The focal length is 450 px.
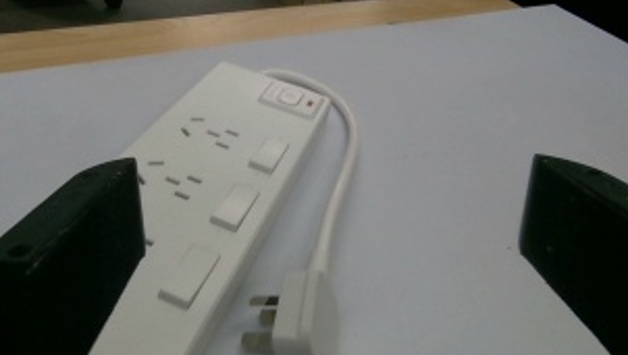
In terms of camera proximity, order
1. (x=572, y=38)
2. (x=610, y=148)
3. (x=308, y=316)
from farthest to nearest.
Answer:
(x=572, y=38) > (x=610, y=148) > (x=308, y=316)

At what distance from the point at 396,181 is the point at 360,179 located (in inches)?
0.95

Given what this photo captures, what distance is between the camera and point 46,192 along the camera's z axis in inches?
9.31

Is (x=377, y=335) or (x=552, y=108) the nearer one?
(x=377, y=335)

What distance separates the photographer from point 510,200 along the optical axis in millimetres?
310

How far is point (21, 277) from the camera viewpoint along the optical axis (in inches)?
2.33

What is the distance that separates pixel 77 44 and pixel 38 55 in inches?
1.36

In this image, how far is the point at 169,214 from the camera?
0.212 metres

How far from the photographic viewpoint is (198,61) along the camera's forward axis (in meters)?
0.354

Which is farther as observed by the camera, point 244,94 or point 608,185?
point 244,94

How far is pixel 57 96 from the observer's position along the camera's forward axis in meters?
0.291

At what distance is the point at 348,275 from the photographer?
240 millimetres

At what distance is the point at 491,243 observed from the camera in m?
0.277

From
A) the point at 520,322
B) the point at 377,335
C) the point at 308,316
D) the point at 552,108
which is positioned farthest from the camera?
the point at 552,108

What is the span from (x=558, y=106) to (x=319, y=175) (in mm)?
256

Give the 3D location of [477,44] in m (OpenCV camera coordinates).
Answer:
(0.171, -0.140, 0.479)

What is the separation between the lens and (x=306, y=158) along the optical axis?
0.929 ft

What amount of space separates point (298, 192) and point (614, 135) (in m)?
0.294

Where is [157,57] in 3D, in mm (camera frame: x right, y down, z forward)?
(-125, -96, 347)

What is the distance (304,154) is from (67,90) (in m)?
0.173

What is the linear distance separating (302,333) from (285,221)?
0.092m

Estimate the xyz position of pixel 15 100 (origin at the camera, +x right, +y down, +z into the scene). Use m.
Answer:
(-0.196, -0.050, 0.280)
